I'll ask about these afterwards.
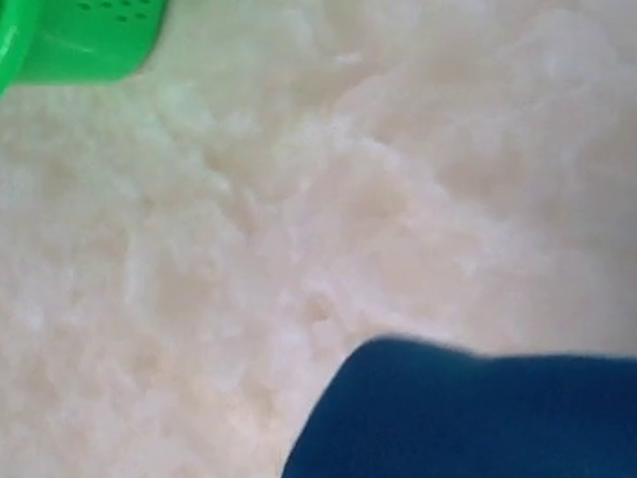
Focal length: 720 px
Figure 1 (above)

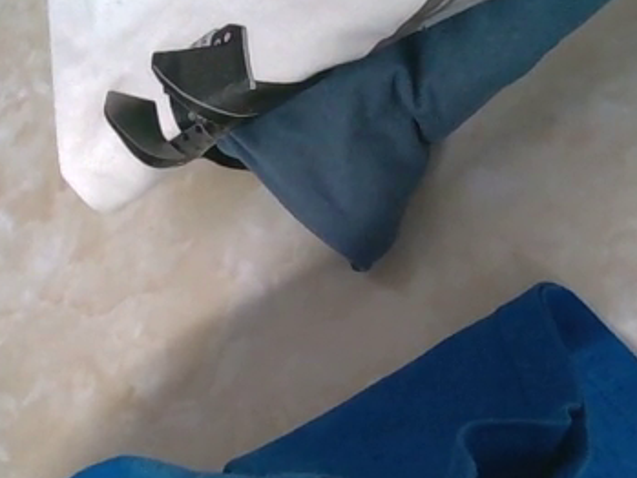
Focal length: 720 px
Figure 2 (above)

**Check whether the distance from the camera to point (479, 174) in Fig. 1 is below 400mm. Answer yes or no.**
yes

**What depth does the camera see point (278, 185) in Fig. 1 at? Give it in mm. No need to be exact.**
327mm

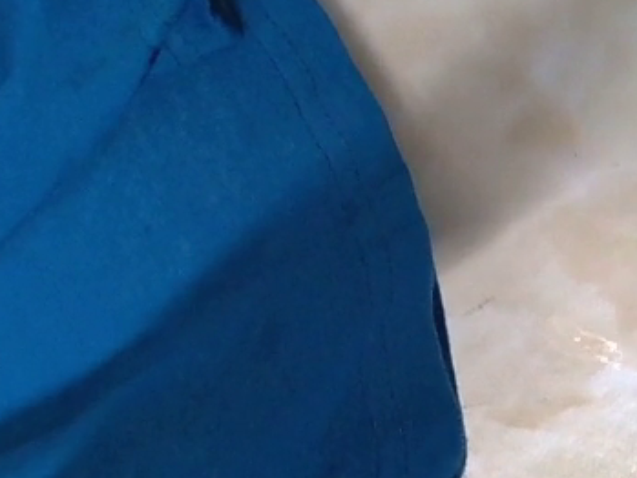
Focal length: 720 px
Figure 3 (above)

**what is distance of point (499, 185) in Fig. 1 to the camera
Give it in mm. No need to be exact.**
265mm

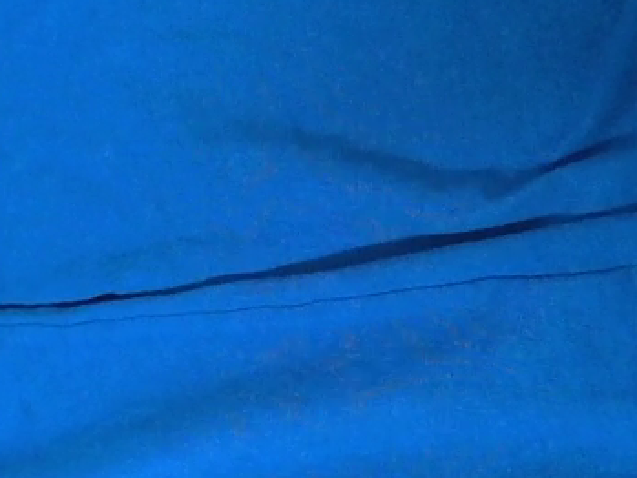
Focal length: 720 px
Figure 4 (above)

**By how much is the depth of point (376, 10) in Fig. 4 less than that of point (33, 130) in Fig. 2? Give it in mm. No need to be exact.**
219mm

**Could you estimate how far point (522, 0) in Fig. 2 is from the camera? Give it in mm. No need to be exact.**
259mm

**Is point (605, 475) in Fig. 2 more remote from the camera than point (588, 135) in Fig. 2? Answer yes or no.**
no

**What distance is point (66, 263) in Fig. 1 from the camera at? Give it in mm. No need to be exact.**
420mm

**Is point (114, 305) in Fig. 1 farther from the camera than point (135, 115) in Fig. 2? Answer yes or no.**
yes

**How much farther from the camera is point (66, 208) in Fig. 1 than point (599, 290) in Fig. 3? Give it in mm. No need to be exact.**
268mm

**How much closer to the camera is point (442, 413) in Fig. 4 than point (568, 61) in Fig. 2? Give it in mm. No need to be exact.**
98mm

